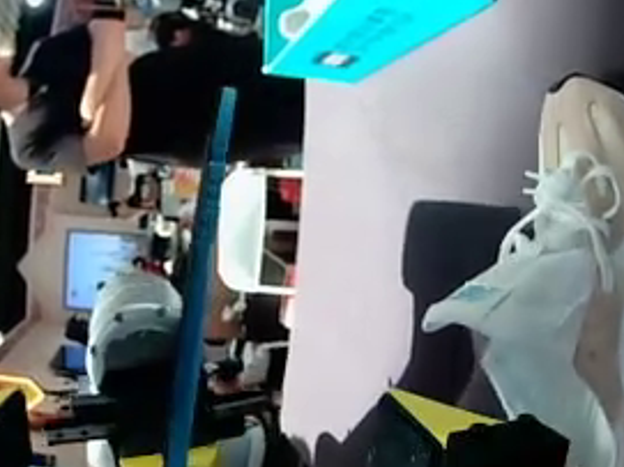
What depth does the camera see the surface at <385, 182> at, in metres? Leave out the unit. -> 0.633
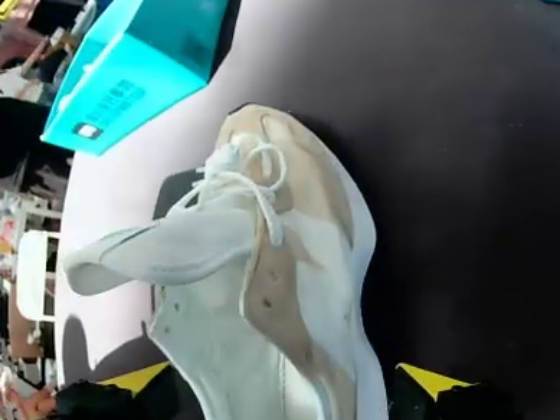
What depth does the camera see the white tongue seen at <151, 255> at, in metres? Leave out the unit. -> 0.095
